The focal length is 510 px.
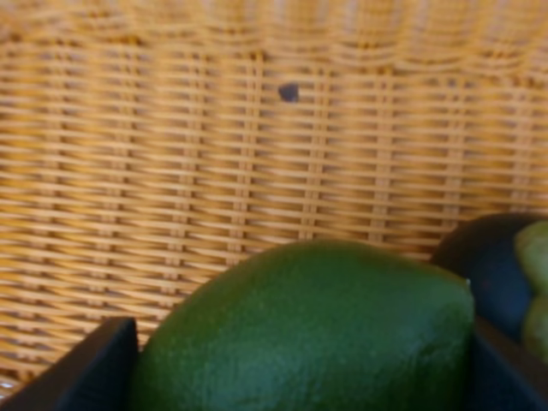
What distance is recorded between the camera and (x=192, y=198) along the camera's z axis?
0.624ft

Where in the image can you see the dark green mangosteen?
(485, 265)

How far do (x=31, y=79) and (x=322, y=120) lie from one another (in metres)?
0.108

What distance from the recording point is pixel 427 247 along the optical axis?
18.9 centimetres

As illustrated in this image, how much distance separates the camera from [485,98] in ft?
0.627

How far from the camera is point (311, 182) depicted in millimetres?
190

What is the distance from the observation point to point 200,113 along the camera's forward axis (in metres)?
0.190

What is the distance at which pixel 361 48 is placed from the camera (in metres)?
0.184

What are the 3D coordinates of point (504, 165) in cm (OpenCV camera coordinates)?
(8.5, -1.6, 19.0)

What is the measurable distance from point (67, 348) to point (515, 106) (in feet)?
0.558

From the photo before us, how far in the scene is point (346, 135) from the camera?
0.624 feet

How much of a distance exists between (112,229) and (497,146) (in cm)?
14.4

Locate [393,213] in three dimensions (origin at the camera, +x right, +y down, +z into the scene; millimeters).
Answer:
(44, 2, 190)

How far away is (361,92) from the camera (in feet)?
0.624

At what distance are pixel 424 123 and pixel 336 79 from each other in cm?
3.6
